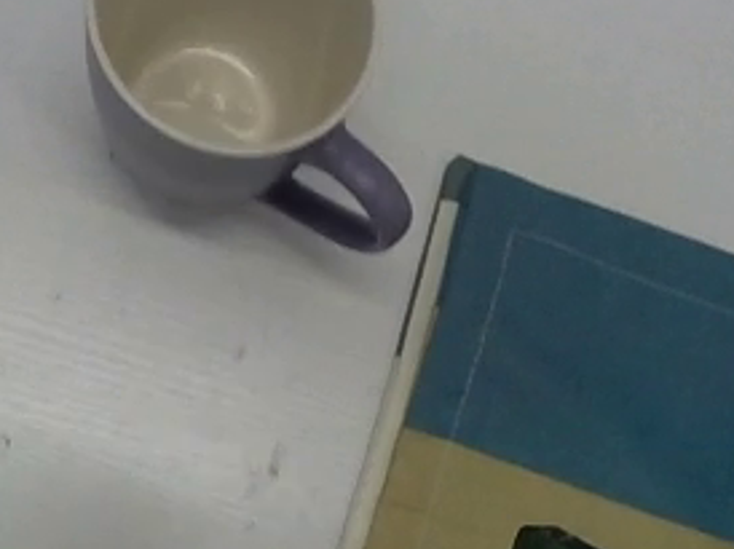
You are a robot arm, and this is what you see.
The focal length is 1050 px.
the spot at [62, 512] range from camera	35.1 cm
distance from camera to the lilac mug at [231, 33]	37.9 cm
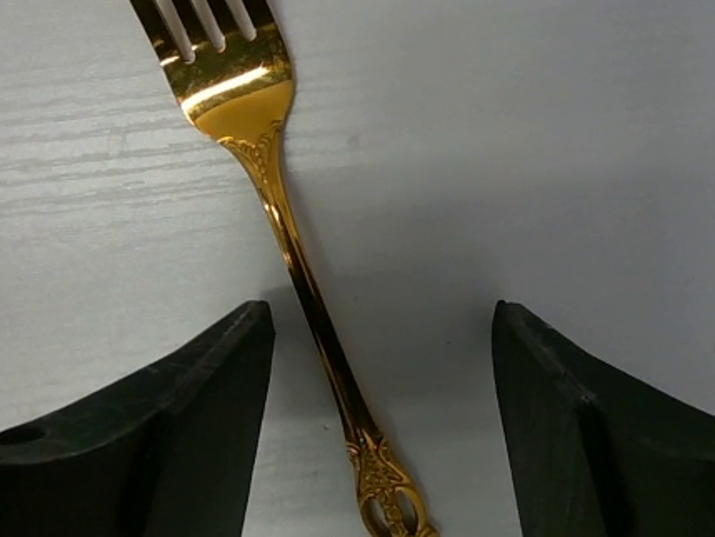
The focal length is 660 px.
the spot at [262, 372] range from camera	14.2 cm
distance from camera to the table at [602, 74]	13.9 cm
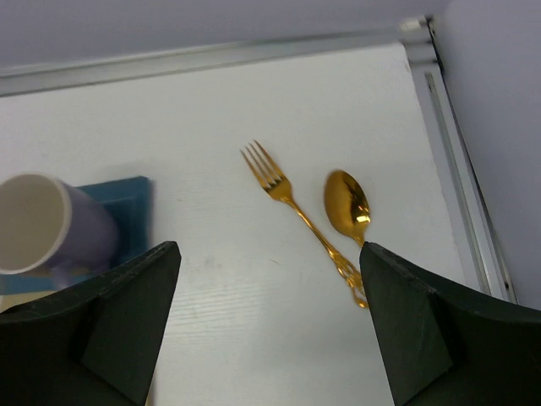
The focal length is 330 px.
the spot at [274, 23] range from camera	39.5 cm
distance from camera to the spot at [418, 69]	41.0 cm
